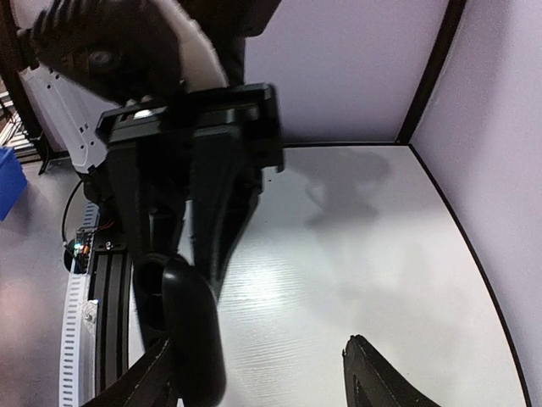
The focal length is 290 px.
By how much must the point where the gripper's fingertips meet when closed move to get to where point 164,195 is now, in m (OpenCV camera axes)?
(-0.052, -0.056, 0.052)

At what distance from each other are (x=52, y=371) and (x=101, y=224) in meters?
0.299

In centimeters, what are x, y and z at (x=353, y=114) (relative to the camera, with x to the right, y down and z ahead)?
(23.8, -23.8, 71.8)

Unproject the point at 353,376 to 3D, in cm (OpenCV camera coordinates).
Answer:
(3.0, 5.8, 8.3)

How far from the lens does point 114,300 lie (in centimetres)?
43.3

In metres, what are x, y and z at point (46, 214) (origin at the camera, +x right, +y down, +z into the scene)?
(-0.492, 0.024, 0.529)

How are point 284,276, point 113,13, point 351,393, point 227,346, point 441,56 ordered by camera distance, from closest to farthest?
point 113,13, point 351,393, point 227,346, point 284,276, point 441,56

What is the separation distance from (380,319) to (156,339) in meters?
0.444

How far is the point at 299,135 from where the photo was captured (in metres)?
0.748

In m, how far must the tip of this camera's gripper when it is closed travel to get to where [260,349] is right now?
0.357

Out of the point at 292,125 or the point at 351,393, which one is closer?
the point at 351,393

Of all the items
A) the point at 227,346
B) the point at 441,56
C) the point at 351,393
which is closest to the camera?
the point at 351,393

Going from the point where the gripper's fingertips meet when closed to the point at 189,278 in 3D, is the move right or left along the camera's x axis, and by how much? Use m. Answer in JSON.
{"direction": "left", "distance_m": 0.025}

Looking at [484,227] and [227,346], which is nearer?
[227,346]

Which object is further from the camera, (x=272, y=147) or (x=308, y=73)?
(x=308, y=73)

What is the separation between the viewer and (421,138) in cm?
73.7

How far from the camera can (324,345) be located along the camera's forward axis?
0.414 meters

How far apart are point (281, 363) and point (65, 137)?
47.4 cm

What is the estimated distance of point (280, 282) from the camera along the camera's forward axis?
481 mm

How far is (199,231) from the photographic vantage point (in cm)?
11.8

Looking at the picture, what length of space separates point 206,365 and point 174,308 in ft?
0.076

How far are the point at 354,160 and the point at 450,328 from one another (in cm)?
44.7

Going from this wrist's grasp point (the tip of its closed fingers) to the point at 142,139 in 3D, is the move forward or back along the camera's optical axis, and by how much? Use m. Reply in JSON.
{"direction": "forward", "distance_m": 0.034}

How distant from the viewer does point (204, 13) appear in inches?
5.82

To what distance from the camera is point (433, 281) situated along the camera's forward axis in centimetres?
49.1

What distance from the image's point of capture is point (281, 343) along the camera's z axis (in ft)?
1.360

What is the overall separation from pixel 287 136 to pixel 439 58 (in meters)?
0.458
